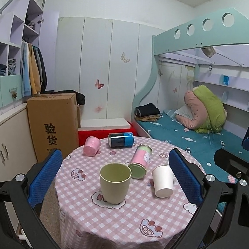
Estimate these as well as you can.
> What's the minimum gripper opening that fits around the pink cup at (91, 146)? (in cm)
approximately 6.5cm
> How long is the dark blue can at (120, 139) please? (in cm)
approximately 11.8cm
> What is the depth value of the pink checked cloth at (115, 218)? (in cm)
approximately 26.0cm
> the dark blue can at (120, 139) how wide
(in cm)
approximately 7.2cm
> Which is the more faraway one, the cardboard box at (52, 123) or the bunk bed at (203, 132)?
the bunk bed
